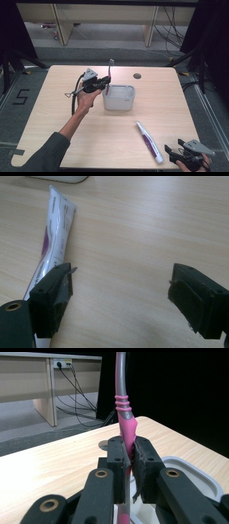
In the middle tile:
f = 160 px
Q: what is distance of the surface at (104, 242) to the camera
A: 19.1 cm
Q: The counter at (155, 222) or the surface at (222, 301): which one is farther away from the camera?
A: the counter at (155, 222)
Q: how far away is the surface at (196, 273) from the camera in this shot
A: 8.4 cm
Q: Quick one: depth of the surface at (32, 185)?
A: 28.7 cm
Q: quick q: the surface at (171, 321) under 26 cm from the cam? Return a boolean.
A: true
